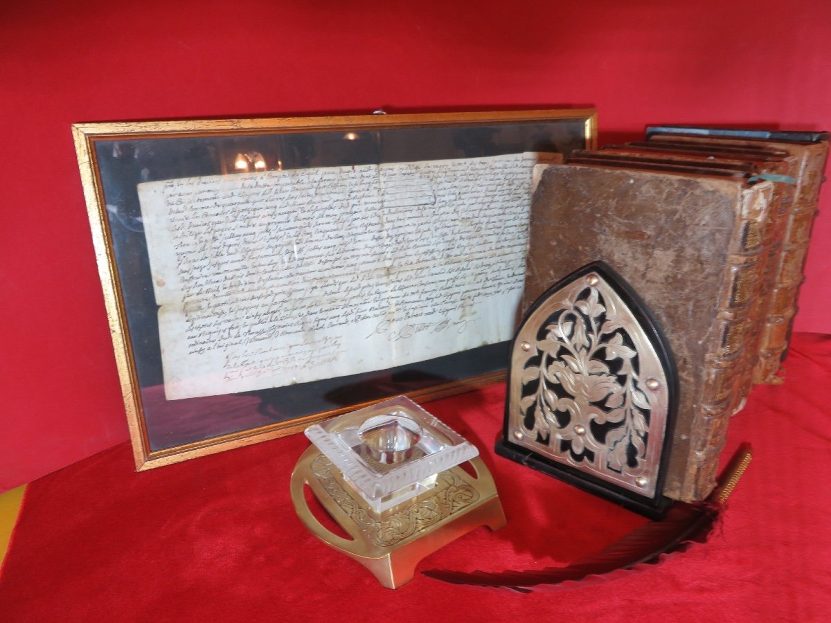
### Which one is more distant from the lens: the brass quill nib holder or the framed manuscript document at (310, 263)?
framed manuscript document

### How far is the aged parchment document at (332, 270) from me, looking through this camera? In inches, please. Number only.
26.2

### camera to the openwork brass bookend at (593, 390) distance pls
In inches, please. Number only.
23.3

### Looking from the camera, how much further away is the spot at (319, 289) than the leather bound book at (668, 277)? In inches, please. Number only.
4.1

